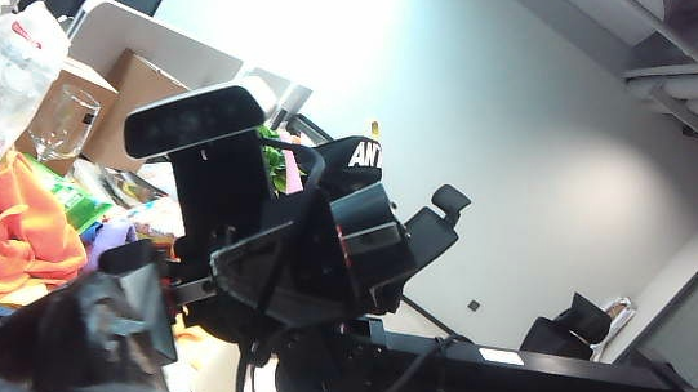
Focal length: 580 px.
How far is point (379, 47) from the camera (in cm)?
492.9
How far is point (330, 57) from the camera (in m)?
4.943
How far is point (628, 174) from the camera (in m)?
5.088
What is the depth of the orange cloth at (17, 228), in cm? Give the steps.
True size ≈ 15.1 cm
Opposite edges: (1, 163), (29, 277)
Size in pixels = √((29 − 1)² + (277 − 163)²) = 117 px
Distance = focal length × true size ÷ size in pixels = 580 × 15.1 ÷ 117 = 74.9 cm
